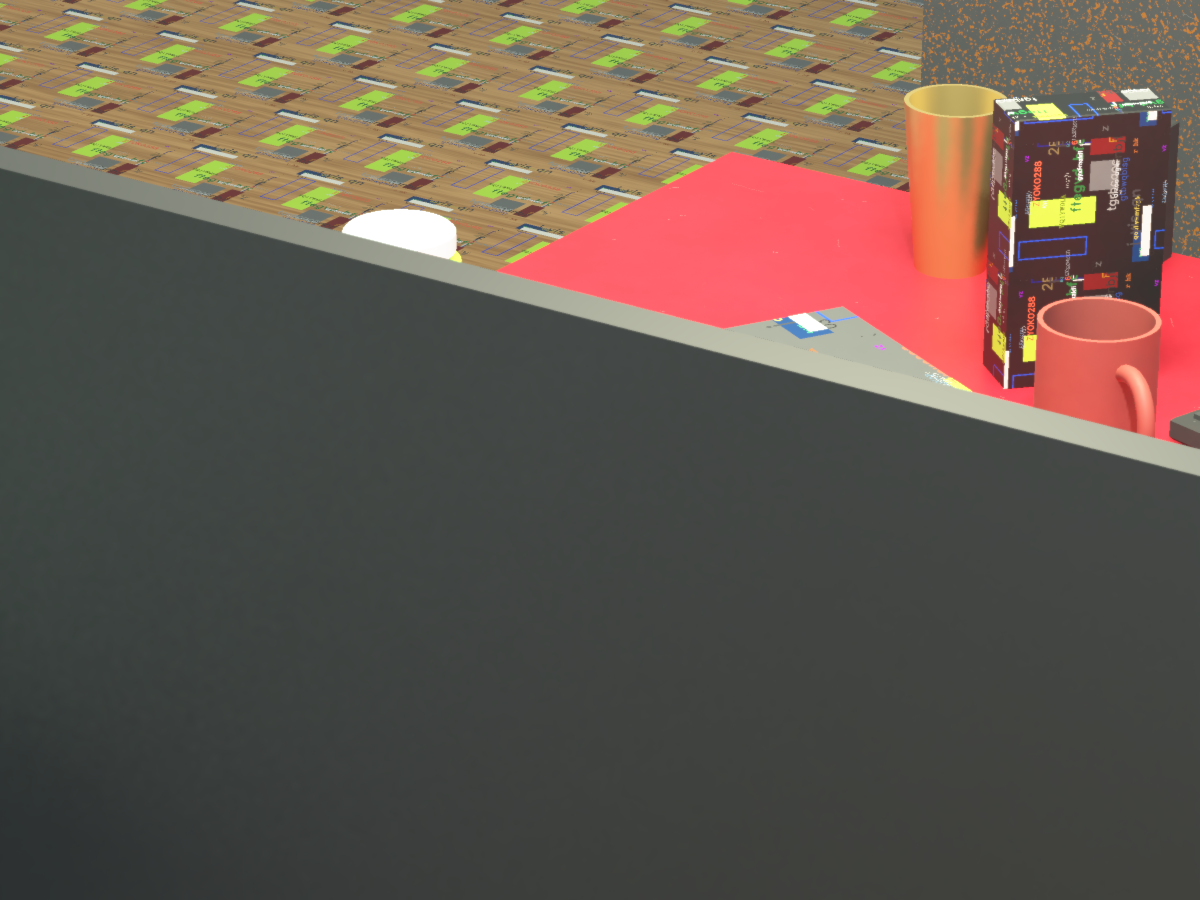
How far is the spot at pixel (1119, 221) from where the picture was taken?

2.63 m

how far away is the spot at pixel (1000, 377) from the camera in this shot

2.66 m

What's the depth of the cup at (950, 177) in this frame?

2.79 m

